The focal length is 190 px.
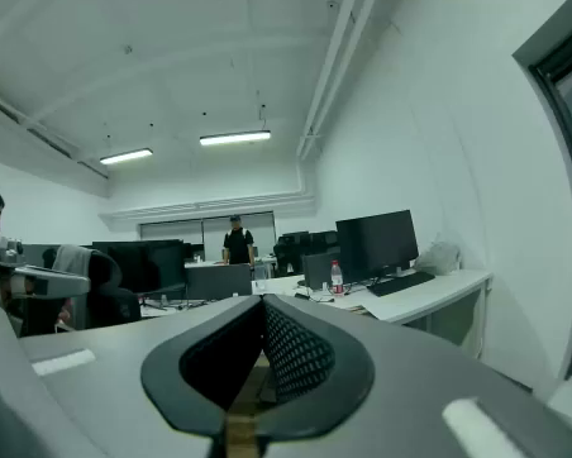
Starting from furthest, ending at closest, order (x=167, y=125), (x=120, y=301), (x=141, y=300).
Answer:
(x=167, y=125), (x=141, y=300), (x=120, y=301)

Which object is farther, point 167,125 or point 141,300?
point 167,125

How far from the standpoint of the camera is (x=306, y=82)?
96.71 inches

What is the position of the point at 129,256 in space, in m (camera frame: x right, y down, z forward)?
(-1.001, 0.208, 1.012)

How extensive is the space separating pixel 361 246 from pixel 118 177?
5.620m

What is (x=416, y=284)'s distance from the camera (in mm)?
1059

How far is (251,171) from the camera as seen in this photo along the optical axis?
407.5 centimetres

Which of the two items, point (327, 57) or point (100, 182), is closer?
point (327, 57)

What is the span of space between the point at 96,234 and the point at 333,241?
5115mm

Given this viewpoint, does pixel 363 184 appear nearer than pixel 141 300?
No

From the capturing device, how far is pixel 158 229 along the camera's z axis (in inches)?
166.14

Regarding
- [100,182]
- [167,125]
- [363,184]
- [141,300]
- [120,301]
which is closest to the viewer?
[120,301]

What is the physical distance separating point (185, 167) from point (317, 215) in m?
3.300

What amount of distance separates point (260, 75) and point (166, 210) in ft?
10.897

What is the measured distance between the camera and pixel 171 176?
12.819 ft

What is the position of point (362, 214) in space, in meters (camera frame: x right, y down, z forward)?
(1.004, -0.175, 2.458)

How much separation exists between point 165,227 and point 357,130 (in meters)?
4.604

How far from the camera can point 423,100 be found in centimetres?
112.0

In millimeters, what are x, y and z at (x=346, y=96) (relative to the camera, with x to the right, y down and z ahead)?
(877, -1781, 2237)

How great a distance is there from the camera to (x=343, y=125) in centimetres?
252.4

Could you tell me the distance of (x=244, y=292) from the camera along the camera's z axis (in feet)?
4.186

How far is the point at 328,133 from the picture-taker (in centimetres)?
310.9

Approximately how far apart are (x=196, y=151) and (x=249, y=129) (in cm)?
137.6
